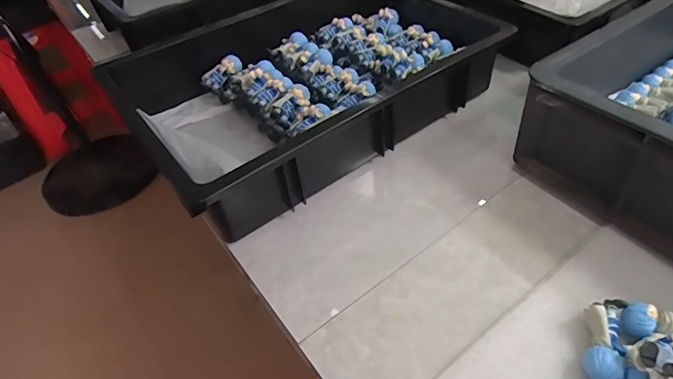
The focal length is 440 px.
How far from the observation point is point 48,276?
1.631m

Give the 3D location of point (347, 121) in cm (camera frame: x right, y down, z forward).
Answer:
(1.2, -6.9, 43.6)

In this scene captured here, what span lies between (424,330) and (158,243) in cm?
144.1

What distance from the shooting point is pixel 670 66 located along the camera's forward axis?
1.778 feet

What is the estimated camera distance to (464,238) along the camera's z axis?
1.412 ft

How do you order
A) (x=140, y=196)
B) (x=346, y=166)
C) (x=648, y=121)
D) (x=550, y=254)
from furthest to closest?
(x=140, y=196) → (x=346, y=166) → (x=550, y=254) → (x=648, y=121)

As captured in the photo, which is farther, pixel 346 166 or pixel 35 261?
pixel 35 261

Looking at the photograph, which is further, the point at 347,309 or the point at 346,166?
the point at 346,166

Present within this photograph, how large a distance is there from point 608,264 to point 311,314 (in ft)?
0.893

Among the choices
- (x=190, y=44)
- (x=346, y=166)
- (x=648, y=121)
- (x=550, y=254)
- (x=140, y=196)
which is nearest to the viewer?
(x=648, y=121)

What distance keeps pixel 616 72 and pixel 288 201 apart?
1.305ft

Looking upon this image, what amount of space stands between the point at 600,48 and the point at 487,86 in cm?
17.1

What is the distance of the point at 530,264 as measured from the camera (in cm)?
39.5

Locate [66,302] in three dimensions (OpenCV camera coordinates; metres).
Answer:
(-0.945, 0.396, 1.627)

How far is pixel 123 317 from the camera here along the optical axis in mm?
1621

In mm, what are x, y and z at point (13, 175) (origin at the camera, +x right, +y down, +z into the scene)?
(-1218, -56, 1744)

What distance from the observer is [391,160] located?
51.8cm

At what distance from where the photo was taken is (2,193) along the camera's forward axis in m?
1.727

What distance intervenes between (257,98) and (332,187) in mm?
155

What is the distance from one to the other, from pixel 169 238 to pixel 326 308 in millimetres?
1362

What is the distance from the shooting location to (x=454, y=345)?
0.352 m

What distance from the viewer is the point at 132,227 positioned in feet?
5.362

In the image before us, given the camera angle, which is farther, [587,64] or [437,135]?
[437,135]
